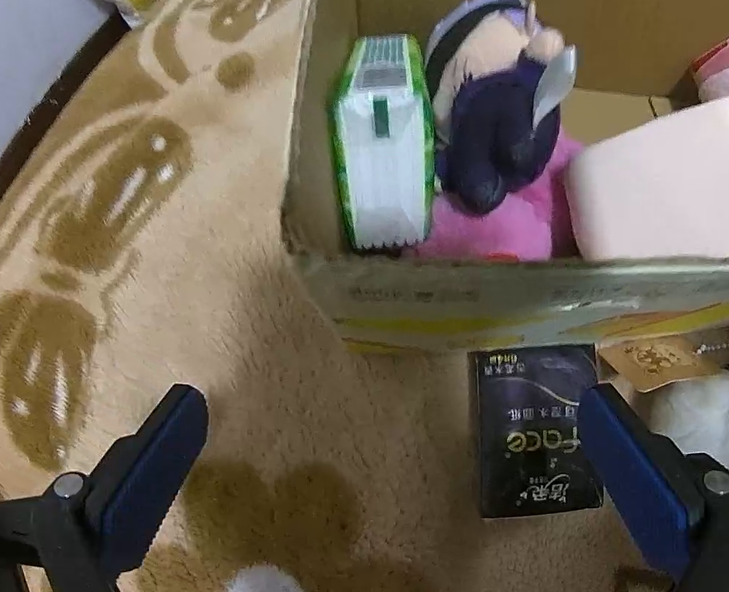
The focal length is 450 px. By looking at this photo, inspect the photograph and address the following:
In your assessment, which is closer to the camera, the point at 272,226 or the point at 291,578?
the point at 291,578

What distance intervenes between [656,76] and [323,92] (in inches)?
8.00

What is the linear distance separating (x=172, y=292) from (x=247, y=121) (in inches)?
3.89

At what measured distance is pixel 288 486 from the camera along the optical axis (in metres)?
0.16

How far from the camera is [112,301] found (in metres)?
0.20

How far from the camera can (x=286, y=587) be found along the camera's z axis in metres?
0.15

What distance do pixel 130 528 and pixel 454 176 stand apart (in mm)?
127

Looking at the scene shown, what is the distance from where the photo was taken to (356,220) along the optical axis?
14.1cm

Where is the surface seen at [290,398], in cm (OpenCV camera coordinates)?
(-3.0, 4.2, 17.6)

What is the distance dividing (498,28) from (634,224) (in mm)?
82

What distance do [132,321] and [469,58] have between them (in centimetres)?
18.2

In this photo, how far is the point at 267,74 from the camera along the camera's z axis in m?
0.23

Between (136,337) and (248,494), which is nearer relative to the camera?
(248,494)

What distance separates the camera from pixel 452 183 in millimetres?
135

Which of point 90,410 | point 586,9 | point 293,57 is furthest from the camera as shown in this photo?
point 293,57

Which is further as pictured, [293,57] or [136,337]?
[293,57]

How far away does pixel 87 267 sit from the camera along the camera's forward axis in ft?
0.67

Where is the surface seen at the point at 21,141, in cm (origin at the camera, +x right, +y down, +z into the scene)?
(-83.7, -34.6, 79.0)

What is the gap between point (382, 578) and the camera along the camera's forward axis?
0.15m

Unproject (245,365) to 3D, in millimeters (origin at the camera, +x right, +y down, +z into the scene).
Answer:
(-50, 29, 181)

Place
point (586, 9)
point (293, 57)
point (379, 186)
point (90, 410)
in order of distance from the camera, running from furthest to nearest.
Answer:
point (293, 57) → point (90, 410) → point (586, 9) → point (379, 186)

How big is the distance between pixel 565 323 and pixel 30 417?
255mm

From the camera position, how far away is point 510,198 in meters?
0.14
